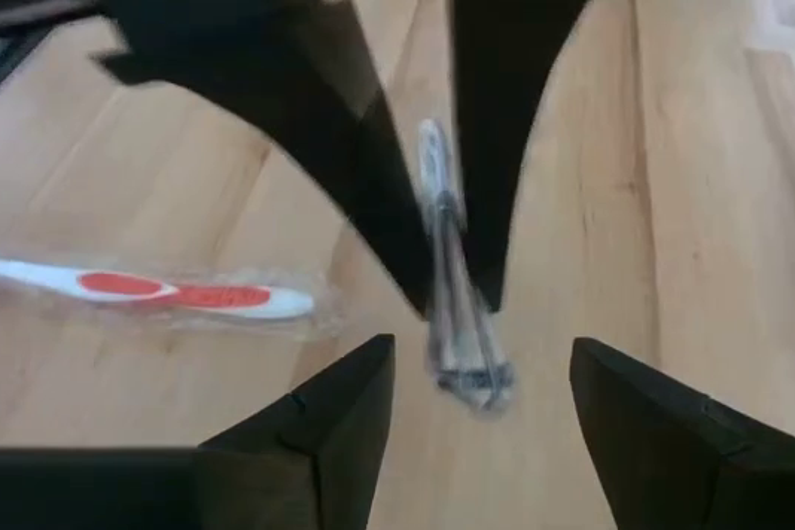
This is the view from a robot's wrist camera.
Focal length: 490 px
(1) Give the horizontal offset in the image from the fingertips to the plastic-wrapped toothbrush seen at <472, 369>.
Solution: Left 0.5 cm
